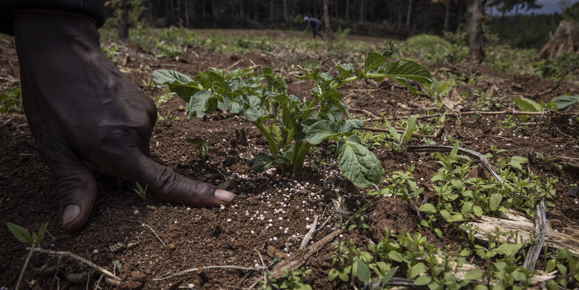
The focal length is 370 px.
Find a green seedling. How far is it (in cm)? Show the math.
Position in the image: (295, 112)
Edge pixels: (153, 78), (428, 82)
Apparent span = √((428 − 153)² + (82 − 78)²) = 275 px
Real span ≈ 28.7 cm
Depth = focal length × real span ÷ apparent span = 370 × 28.7 ÷ 275 = 38.6 cm
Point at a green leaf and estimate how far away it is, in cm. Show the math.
Position in the image: (405, 72)
Edge pixels: (378, 69), (431, 75)
Apparent span = √((431 − 378)² + (75 − 69)²) = 53 px
Real span ≈ 5.4 cm
Depth = focal length × real span ÷ apparent span = 370 × 5.4 ÷ 53 = 37.7 cm
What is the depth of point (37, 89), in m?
0.359
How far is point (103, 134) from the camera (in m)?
0.352
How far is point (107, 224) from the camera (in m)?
0.355
